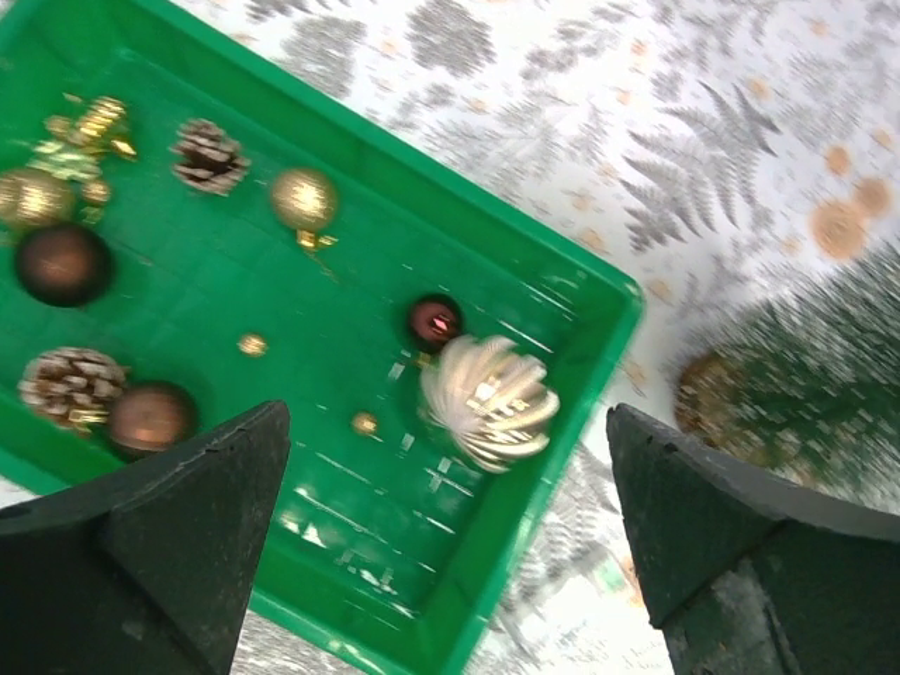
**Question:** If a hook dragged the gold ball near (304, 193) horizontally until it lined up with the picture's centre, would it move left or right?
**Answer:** right

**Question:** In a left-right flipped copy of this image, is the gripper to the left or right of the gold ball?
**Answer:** left

